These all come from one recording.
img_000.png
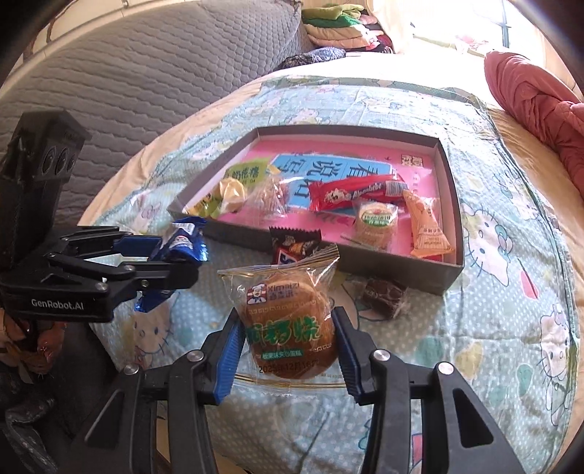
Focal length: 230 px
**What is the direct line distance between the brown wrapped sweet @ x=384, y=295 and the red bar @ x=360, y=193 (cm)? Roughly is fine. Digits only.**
10

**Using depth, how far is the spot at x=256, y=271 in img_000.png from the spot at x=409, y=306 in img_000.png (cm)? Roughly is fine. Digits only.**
12

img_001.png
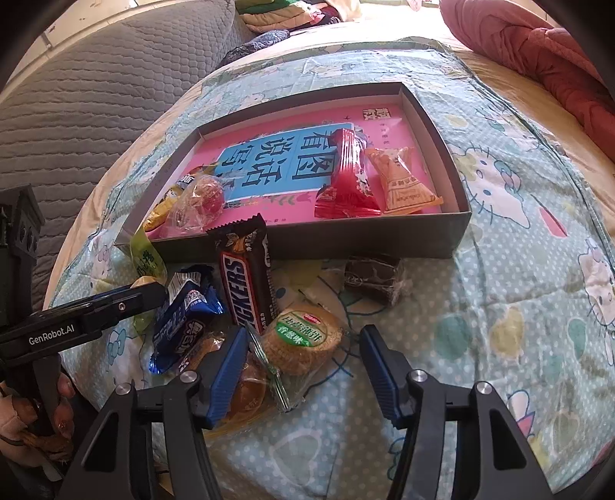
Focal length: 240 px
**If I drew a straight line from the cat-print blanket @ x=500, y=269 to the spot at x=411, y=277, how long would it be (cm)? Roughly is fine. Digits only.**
6

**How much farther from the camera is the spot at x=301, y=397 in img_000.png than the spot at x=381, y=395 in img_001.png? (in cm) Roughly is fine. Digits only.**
5

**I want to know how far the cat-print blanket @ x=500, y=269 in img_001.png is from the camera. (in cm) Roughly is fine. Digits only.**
11

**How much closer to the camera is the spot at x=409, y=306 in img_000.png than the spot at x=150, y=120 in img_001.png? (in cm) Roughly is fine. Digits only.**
42

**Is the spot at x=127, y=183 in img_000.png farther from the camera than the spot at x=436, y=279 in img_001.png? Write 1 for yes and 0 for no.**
1

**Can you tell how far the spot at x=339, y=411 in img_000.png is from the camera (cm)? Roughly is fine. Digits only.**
12

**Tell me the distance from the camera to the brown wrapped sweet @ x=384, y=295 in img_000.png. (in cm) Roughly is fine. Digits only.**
14

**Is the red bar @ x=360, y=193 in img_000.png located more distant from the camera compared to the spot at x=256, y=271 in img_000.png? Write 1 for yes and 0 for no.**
1

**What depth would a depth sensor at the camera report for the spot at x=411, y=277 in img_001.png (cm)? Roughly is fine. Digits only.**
13

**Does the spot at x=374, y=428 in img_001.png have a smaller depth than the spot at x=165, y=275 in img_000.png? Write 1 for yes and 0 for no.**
1

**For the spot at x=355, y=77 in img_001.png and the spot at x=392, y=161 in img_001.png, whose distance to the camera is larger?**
spot at x=355, y=77 in img_001.png

